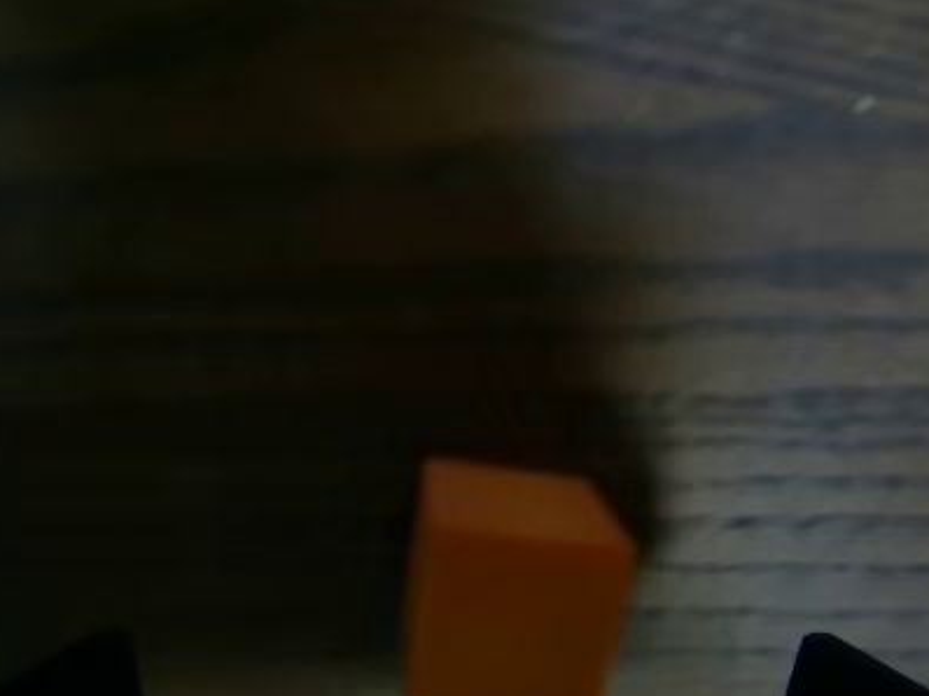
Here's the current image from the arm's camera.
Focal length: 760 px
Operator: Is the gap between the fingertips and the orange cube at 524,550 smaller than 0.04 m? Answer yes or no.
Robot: Yes.
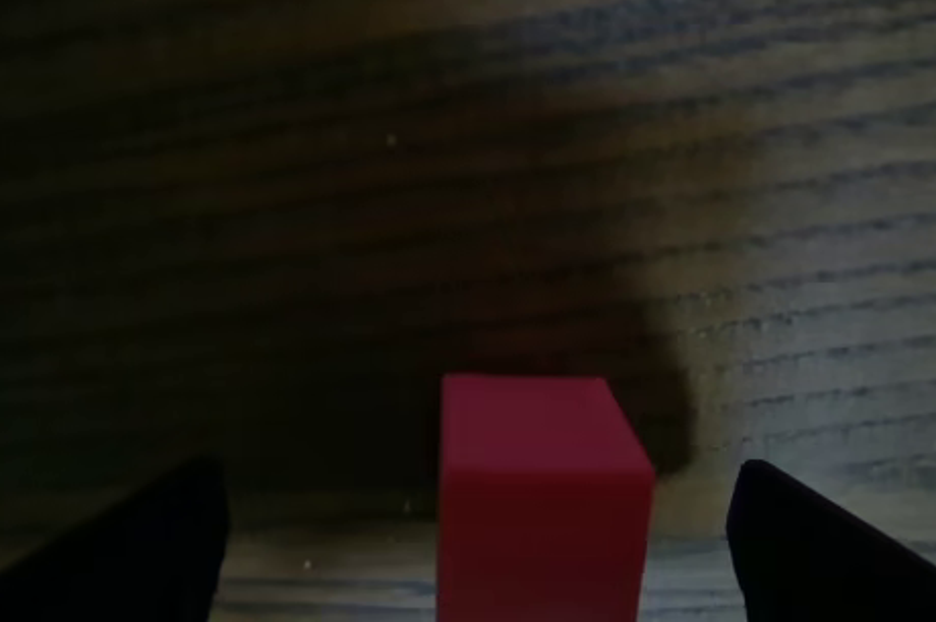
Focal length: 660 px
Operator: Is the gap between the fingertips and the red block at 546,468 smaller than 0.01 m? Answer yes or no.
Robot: No.
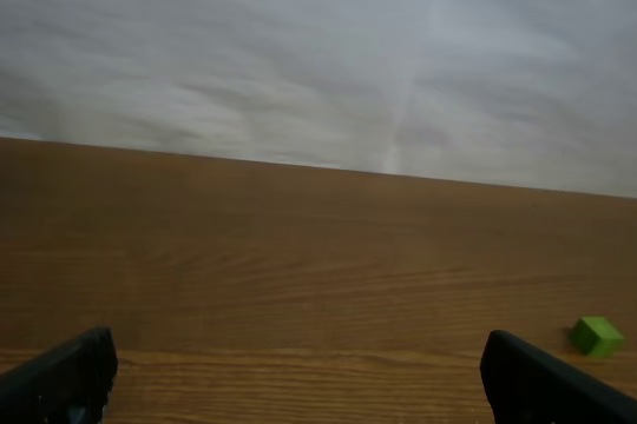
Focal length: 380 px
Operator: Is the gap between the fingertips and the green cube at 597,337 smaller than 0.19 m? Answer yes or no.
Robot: No.
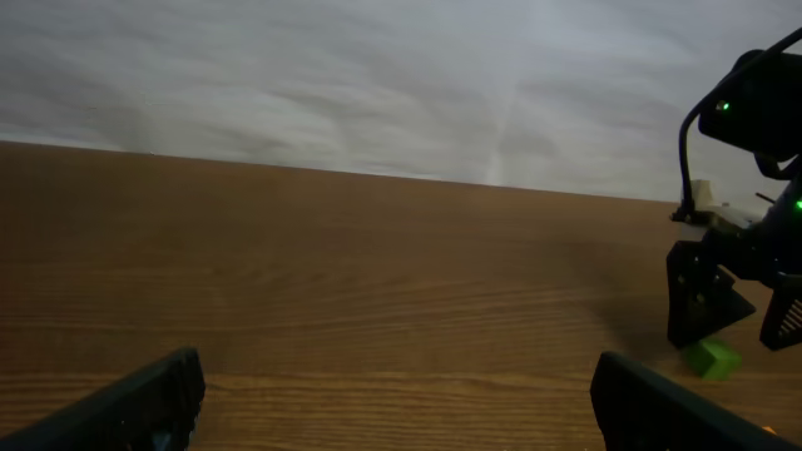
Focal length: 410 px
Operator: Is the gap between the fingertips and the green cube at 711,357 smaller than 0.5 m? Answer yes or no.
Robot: Yes.
